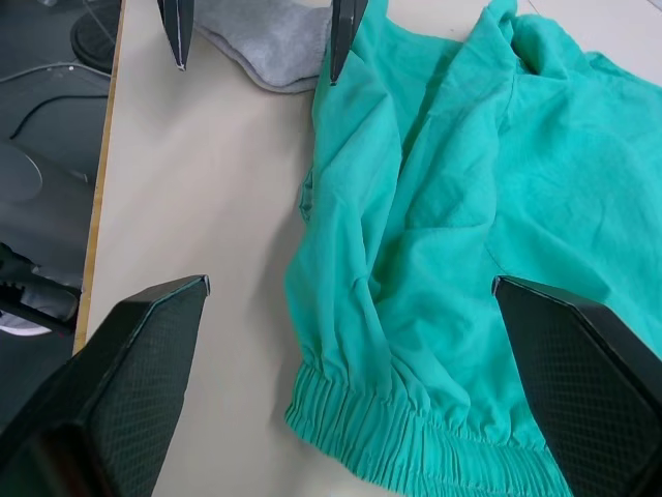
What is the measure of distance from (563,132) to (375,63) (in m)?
0.115

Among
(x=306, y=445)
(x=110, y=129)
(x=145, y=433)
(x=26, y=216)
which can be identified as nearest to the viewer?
(x=145, y=433)

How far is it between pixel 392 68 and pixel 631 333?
0.693ft

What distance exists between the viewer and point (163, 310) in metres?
0.076

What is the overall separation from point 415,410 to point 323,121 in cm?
12.7

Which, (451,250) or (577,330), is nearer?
(577,330)

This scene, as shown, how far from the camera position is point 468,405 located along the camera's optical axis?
0.138 metres

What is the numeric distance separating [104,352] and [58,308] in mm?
772

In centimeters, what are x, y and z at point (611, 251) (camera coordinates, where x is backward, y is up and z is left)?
(-19.7, -0.3, -14.2)

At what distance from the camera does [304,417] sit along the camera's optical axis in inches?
5.31

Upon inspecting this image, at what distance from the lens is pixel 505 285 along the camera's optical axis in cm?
9.8

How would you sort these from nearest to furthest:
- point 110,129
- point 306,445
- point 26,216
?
point 306,445, point 110,129, point 26,216

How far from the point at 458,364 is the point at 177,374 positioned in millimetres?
100

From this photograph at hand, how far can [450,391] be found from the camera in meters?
0.136

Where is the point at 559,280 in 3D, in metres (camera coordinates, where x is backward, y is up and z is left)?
(-0.187, -0.016, -0.109)

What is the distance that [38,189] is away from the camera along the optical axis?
34.0 cm

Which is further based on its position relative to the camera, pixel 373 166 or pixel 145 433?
pixel 373 166

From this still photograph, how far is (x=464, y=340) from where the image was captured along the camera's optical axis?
0.473 ft

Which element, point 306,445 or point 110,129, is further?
point 110,129

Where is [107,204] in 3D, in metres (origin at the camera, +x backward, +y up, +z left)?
(-0.191, 0.020, 0.107)

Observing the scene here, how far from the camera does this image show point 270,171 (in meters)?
0.222

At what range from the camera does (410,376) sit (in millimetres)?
130

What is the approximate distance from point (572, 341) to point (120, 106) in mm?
243
